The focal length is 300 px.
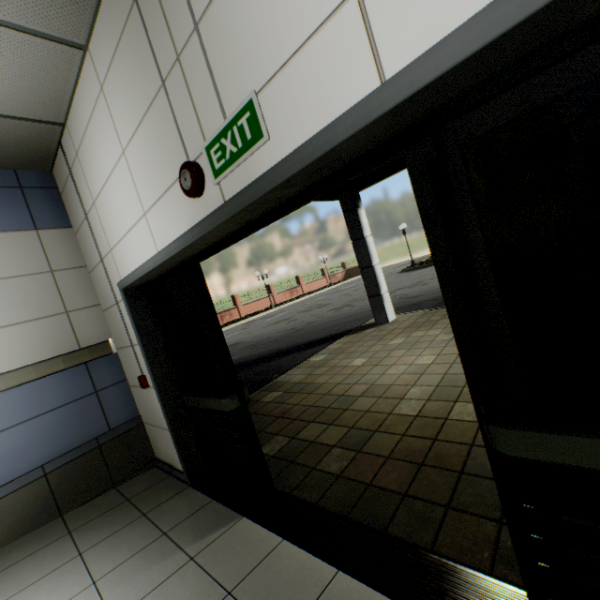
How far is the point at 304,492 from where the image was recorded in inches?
100

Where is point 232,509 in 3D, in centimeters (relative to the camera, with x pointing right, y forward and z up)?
(-60, 263, -184)

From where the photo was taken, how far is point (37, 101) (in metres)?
2.60

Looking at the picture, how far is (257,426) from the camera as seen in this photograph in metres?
4.09

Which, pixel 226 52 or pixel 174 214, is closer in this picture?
pixel 226 52

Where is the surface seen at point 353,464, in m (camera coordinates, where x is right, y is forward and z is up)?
(0.49, 2.70, -1.48)

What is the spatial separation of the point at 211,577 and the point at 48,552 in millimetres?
1774

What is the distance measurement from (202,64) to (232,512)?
322 cm

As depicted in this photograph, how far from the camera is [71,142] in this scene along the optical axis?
118 inches

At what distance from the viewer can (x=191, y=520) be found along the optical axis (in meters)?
2.60

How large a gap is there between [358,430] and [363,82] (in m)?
3.09

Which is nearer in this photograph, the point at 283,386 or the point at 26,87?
the point at 26,87

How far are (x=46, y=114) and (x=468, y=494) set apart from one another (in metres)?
4.67

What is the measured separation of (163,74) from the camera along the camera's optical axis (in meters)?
1.77

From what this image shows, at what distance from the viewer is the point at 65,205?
369cm

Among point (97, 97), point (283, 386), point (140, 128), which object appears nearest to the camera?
point (140, 128)

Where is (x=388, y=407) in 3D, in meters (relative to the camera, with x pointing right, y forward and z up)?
(1.03, 3.50, -1.25)

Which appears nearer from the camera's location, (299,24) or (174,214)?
(299,24)

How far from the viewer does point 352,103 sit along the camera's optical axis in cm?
109

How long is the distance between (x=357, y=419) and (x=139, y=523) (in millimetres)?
2340

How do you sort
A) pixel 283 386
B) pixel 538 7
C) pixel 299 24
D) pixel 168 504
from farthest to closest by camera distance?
pixel 283 386 → pixel 168 504 → pixel 299 24 → pixel 538 7

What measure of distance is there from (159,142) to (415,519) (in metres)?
3.00

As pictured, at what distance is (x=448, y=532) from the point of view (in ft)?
5.98
